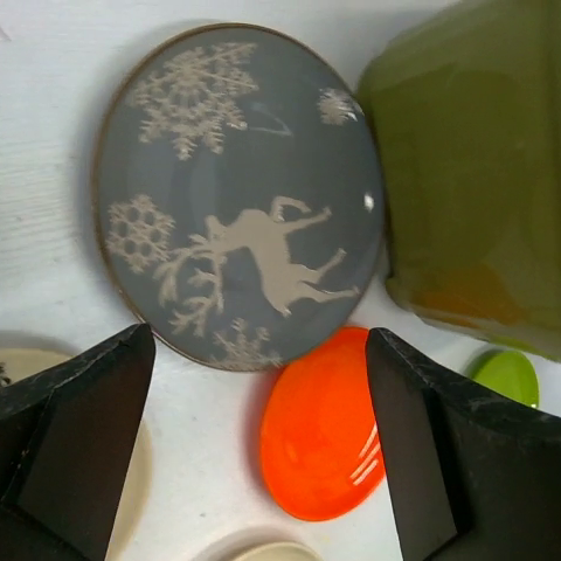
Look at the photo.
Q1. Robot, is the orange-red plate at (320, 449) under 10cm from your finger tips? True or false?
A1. False

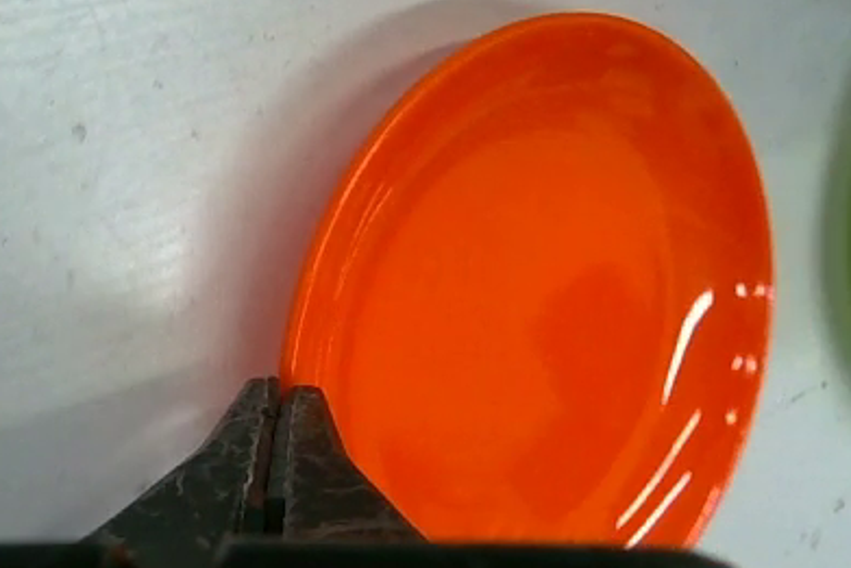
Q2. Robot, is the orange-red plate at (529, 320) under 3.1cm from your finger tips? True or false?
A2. False

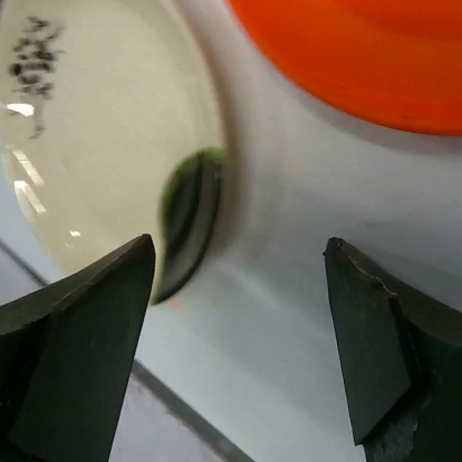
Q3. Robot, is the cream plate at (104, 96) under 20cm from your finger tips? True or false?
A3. True

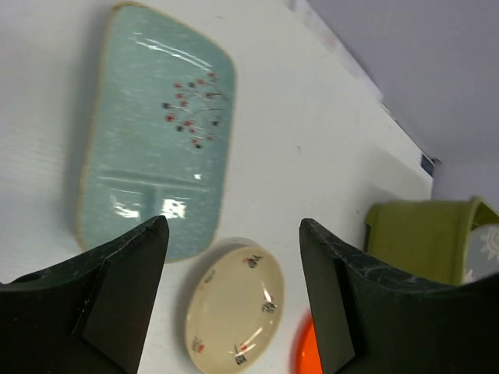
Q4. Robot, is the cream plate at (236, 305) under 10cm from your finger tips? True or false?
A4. False

